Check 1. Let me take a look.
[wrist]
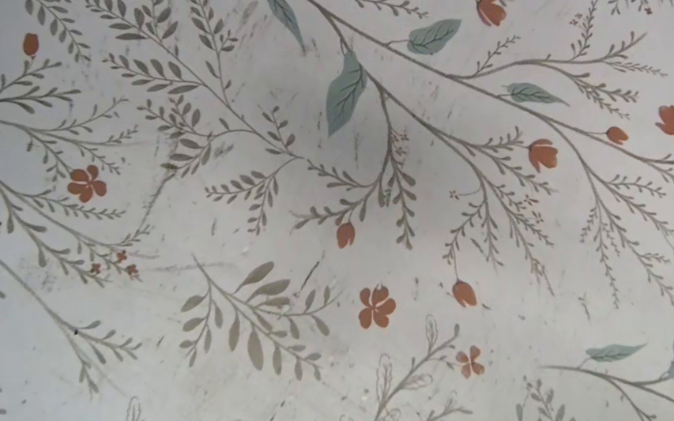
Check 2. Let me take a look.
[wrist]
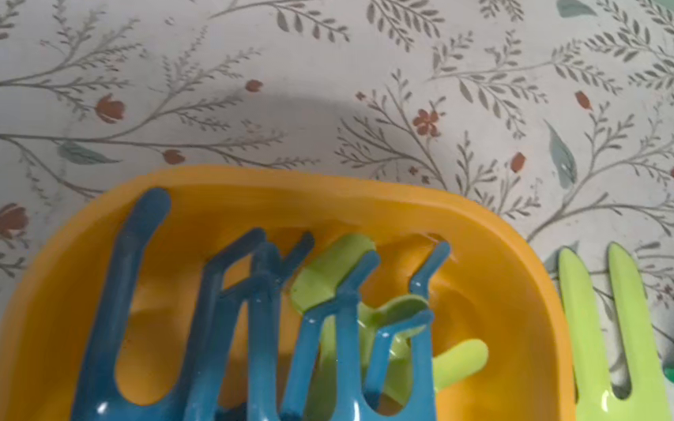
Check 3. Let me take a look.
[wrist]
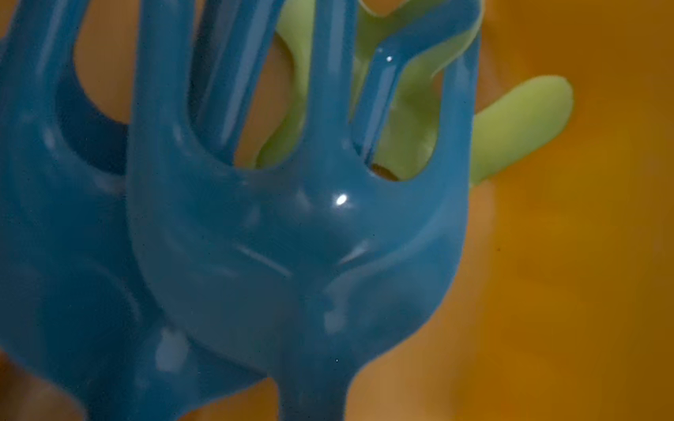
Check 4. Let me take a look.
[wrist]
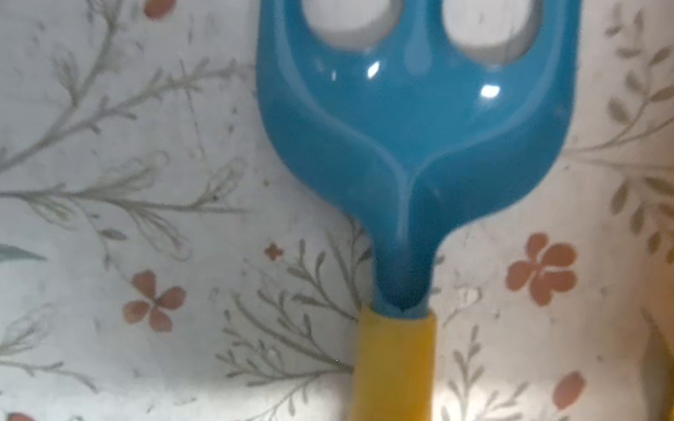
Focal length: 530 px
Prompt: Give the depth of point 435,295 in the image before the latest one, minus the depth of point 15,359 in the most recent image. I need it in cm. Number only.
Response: -3.2

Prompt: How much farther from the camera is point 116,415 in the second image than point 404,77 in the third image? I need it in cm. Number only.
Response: 4.7

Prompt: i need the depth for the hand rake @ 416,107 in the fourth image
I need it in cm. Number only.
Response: 11.6

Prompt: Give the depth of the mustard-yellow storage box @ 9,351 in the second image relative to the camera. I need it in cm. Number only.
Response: 15.6

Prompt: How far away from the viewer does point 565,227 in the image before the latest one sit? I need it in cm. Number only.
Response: 11.7

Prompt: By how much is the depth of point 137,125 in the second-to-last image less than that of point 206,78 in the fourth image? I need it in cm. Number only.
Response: 3.5

